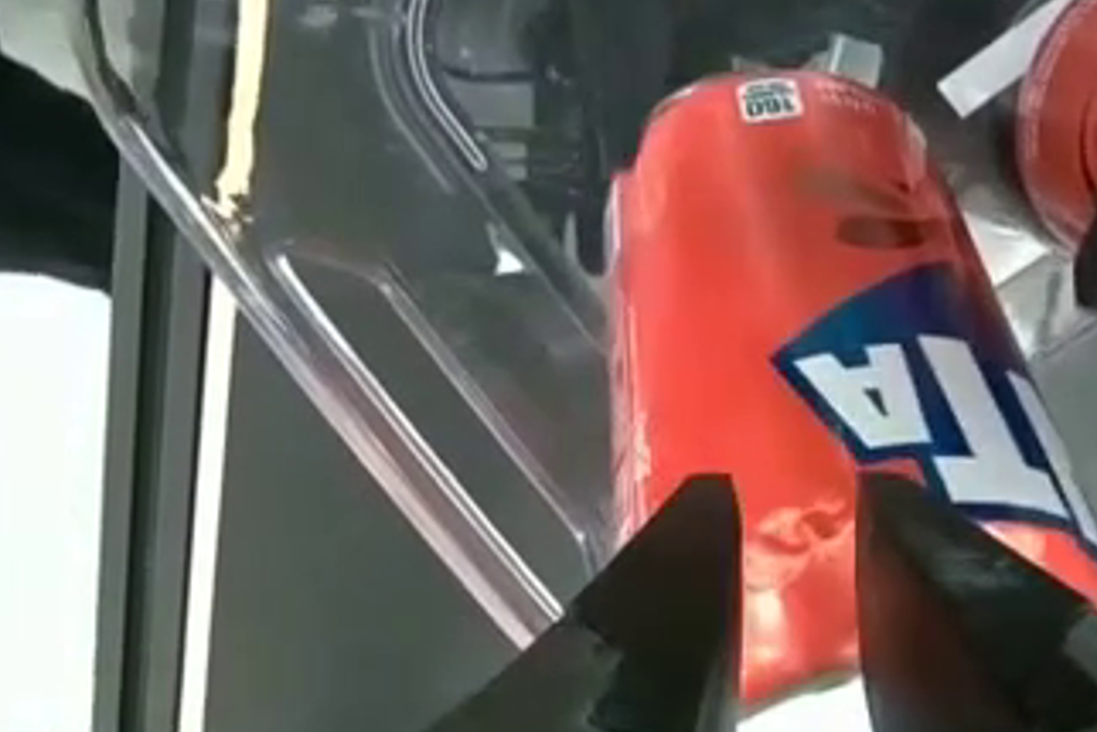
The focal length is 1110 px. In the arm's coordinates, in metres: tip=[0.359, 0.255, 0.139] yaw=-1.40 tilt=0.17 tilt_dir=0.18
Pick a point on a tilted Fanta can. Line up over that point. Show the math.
Tilted Fanta can: at (853, 366)
Going straight down, the gripper lands at: (778, 501)
Gap right in the picture ≈ 0.009 m
Gap up in the picture ≈ 0.012 m
Picture right, in the arm's axes = (cos(yaw), sin(yaw)) = (cos(-1.40), sin(-1.40)) = (0.170, -0.985)
Picture up, in the arm's axes = (-sin(yaw), cos(yaw)) = (0.985, 0.170)
Move = gap right × picture right + gap up × picture up = 0.009 × (0.170, -0.985) + 0.012 × (0.985, 0.170) = (0.013, -0.007) m
Target = tip + move = (0.359, 0.255) + (0.013, -0.007) = (0.372, 0.248) m
Length of the move = √(0.013² + (-0.007)²) = 0.015 m
Lined up to begin with (within 0.02 m)? 0.015 < 0.02, so yes
